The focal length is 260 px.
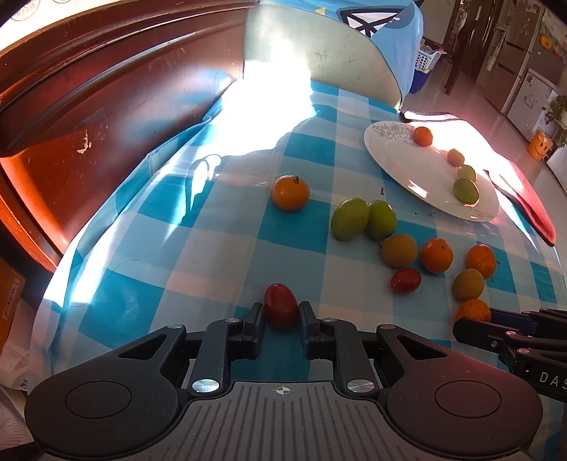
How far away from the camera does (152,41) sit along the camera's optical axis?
163mm

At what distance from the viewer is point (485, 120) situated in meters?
1.577

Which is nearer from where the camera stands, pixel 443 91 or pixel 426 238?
pixel 426 238

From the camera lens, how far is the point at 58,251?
0.494ft

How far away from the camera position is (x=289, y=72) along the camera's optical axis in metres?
0.422

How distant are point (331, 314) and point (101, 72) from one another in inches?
9.70

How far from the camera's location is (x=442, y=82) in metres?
1.930

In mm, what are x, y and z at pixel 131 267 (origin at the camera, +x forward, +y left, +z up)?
(180, 118, -18)

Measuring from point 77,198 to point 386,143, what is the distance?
1.124 feet

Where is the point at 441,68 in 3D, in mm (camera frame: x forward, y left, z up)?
(2275, -1933, 2157)

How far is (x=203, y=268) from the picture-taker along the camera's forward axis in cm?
18.8

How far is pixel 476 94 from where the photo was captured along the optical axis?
2.119m

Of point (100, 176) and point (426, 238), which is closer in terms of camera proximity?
point (100, 176)

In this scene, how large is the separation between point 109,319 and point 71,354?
0.044 meters

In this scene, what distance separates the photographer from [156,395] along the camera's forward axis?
5.2 cm

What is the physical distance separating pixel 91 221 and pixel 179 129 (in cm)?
16.6

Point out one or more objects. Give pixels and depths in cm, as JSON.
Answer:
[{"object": "red oval tomato", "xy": [281, 305], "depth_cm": 14.8}]
